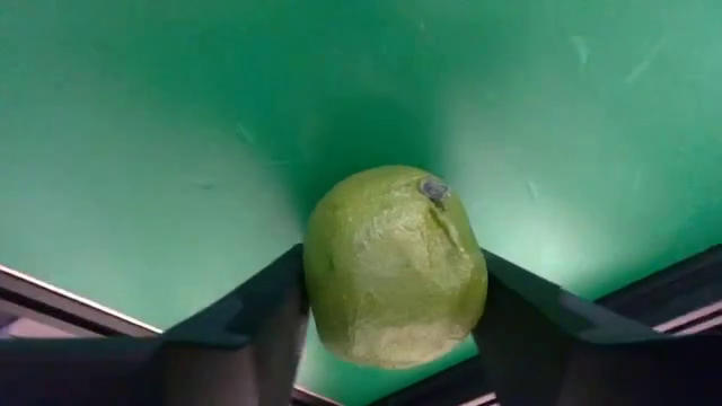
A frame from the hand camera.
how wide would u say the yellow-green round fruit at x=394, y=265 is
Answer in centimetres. about 4.1 cm
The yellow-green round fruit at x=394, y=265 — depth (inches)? about 3.1 in
